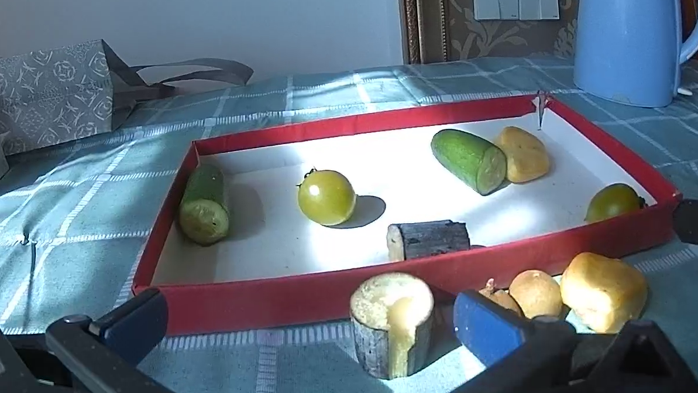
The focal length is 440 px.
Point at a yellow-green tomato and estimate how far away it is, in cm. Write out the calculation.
Pixel: (325, 197)
Edges: (299, 184), (354, 209)
Span in pixels = √((354 − 299)² + (209 − 184)²) = 60 px
Real span ≈ 3.6 cm
Distance = focal length × real span ÷ span in pixels = 440 × 3.6 ÷ 60 = 26.4 cm
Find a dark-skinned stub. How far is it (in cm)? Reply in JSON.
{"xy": [428, 238], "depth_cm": 19.8}
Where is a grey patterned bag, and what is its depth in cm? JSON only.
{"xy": [33, 95], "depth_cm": 47.5}
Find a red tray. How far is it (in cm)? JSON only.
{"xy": [265, 291], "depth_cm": 18.9}
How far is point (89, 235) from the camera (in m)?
0.30
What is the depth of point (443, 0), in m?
0.65
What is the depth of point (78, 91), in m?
0.49
